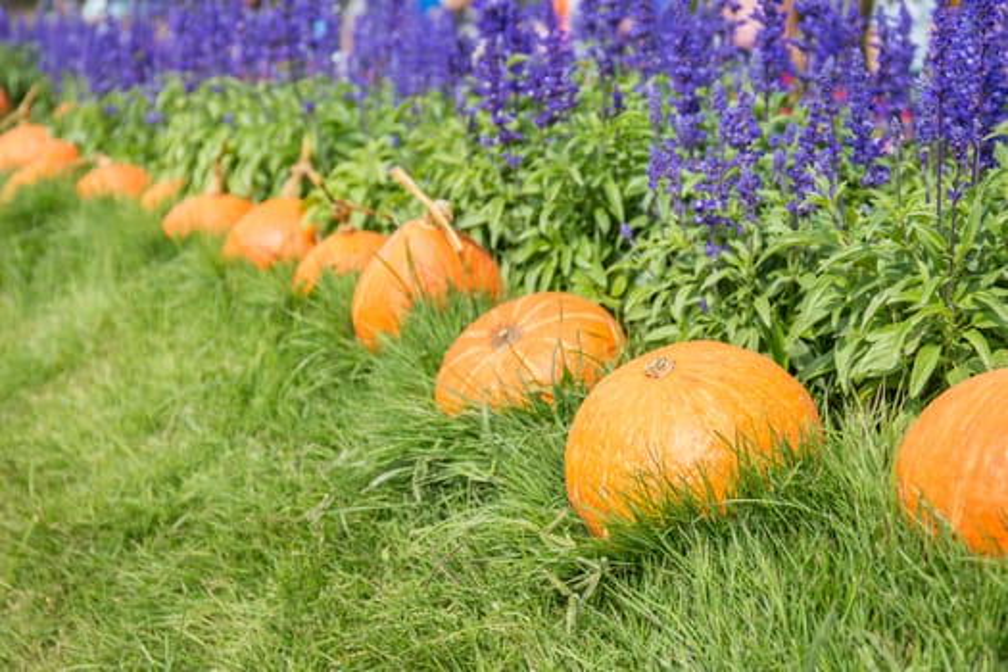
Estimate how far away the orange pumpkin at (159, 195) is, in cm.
607.8
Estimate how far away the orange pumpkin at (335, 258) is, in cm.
444.9
